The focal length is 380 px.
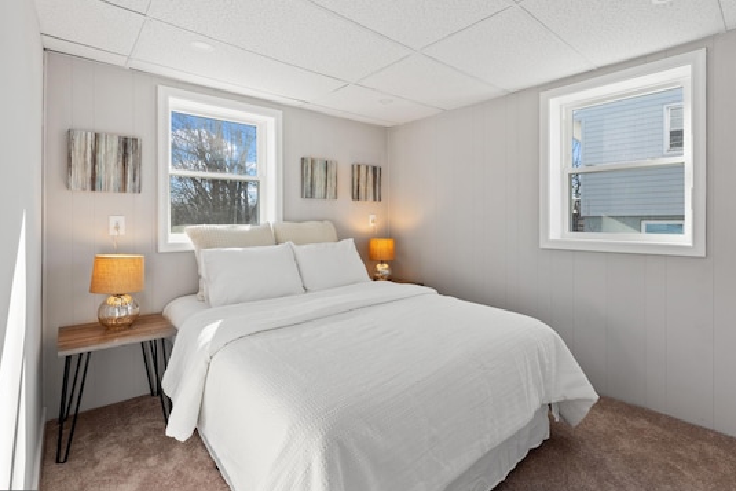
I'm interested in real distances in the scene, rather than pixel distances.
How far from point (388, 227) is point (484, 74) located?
207 centimetres

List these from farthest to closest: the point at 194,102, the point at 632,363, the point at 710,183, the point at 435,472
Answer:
the point at 194,102 > the point at 632,363 > the point at 710,183 > the point at 435,472

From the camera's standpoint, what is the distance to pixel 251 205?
11.4 ft

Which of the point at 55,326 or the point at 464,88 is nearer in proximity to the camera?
the point at 55,326

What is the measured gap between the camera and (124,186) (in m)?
2.71

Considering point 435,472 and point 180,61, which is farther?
point 180,61

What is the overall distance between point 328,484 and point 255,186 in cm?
278

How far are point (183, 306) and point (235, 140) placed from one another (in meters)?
1.51

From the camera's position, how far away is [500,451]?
1845 mm

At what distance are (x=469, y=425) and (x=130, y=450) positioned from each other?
6.18ft

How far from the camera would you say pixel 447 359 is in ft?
5.45

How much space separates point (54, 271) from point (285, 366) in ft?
6.31

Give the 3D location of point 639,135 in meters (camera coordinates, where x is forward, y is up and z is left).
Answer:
(2.63, 0.80, -1.96)

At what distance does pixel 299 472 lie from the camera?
1.20 metres

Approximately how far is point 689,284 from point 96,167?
3.90 m

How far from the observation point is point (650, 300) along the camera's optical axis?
2.46 meters

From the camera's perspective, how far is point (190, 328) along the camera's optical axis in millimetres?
2199

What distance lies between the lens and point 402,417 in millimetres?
1393

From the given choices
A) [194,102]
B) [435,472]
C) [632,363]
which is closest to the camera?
[435,472]

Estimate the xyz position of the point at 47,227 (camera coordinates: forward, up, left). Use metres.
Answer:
(2.48, 0.12, 2.01)

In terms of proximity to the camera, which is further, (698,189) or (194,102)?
(194,102)

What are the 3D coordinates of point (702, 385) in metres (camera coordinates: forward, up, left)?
(2.28, -0.85, -2.04)

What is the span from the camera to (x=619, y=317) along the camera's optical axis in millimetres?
2607
